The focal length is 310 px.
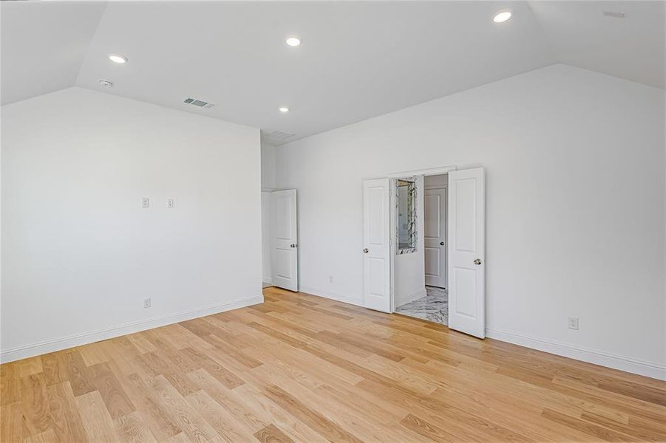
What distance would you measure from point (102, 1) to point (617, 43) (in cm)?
373

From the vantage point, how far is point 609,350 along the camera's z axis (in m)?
3.02

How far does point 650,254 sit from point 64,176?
19.8 ft

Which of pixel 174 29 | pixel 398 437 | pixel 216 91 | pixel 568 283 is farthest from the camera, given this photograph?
pixel 216 91

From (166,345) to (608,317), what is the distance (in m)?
4.67

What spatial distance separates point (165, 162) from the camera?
14.5 feet

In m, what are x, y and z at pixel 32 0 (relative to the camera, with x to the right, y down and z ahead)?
(-1.72, -1.27, 1.80)

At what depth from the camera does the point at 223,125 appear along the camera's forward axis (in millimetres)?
5043

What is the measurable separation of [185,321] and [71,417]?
2173 mm

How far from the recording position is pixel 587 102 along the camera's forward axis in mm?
3129

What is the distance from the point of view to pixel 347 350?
3.50 meters

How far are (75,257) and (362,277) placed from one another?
3873 mm

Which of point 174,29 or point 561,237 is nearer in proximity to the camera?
point 174,29

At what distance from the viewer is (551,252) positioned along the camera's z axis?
3354 millimetres

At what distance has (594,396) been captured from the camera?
253 centimetres

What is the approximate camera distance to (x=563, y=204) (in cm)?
327

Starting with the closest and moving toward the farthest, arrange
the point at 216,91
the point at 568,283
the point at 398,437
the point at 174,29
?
the point at 398,437 → the point at 174,29 → the point at 568,283 → the point at 216,91

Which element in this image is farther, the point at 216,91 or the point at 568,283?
the point at 216,91

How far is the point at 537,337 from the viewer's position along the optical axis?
11.3 ft

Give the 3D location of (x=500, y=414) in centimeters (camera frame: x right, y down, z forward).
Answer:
(123, 143, 233)

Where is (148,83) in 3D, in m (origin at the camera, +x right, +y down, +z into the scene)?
(-2.10, -1.58, 3.58)

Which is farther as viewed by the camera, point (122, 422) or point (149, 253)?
point (149, 253)

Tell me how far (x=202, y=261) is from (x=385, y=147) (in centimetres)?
331
